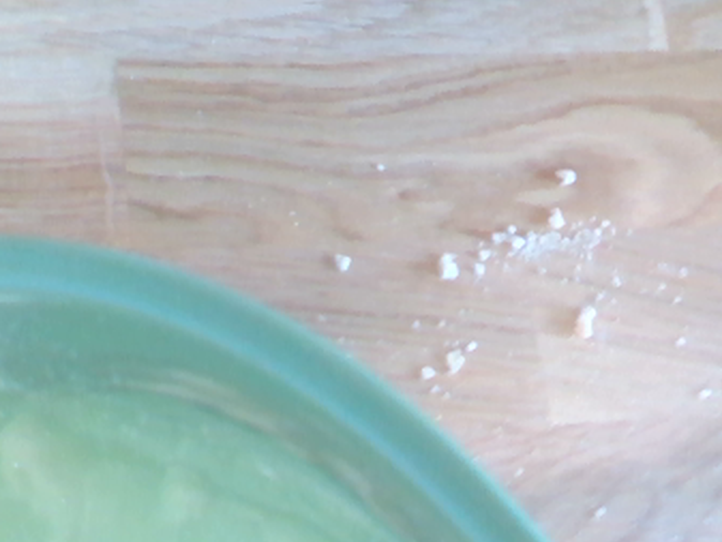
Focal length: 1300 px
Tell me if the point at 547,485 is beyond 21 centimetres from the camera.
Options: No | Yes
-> Yes
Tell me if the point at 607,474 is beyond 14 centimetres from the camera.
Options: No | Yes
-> Yes
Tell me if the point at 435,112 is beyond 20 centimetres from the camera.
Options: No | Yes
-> Yes
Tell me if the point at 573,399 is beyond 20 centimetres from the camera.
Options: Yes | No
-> Yes
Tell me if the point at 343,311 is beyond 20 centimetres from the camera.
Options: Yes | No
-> Yes
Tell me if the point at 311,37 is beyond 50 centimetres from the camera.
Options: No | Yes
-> No
